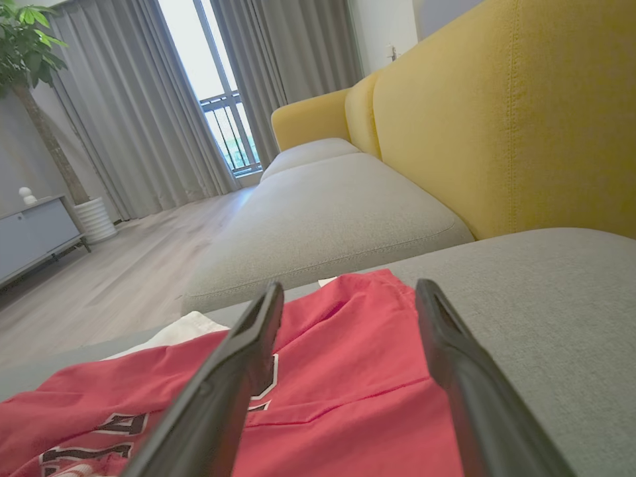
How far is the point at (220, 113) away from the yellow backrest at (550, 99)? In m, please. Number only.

3.63

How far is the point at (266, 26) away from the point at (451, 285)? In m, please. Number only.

3.59

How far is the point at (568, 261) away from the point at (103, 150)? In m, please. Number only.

4.19

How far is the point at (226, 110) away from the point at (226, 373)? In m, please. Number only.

3.90

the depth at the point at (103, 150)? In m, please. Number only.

3.58

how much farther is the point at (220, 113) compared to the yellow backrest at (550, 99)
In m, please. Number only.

3.19

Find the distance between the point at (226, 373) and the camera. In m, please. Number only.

0.07

